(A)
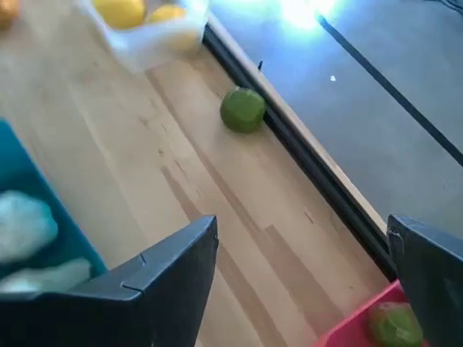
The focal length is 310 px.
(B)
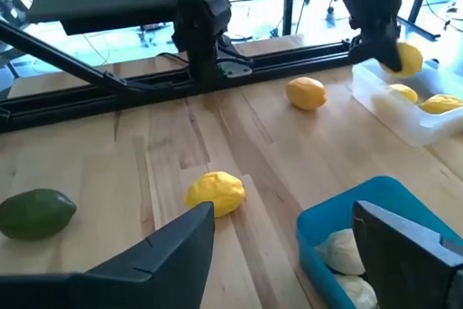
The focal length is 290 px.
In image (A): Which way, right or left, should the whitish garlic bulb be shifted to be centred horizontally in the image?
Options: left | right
right

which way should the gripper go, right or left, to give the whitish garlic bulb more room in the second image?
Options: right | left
left

